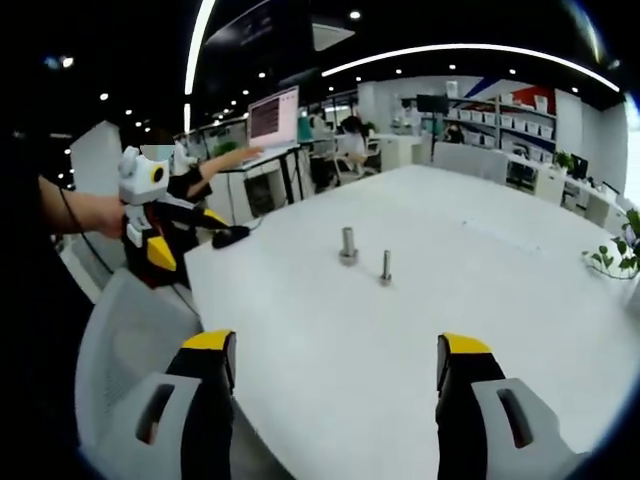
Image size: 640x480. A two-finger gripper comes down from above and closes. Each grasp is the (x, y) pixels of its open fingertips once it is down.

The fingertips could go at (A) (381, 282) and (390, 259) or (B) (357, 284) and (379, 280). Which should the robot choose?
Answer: A

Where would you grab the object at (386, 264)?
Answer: [[376, 273], [396, 269]]

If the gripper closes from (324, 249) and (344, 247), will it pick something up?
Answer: No

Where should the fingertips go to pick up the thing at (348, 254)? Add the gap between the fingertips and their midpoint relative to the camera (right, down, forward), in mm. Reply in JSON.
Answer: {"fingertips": [[332, 245], [365, 244]], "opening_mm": 57, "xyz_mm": [36, 1, 368]}

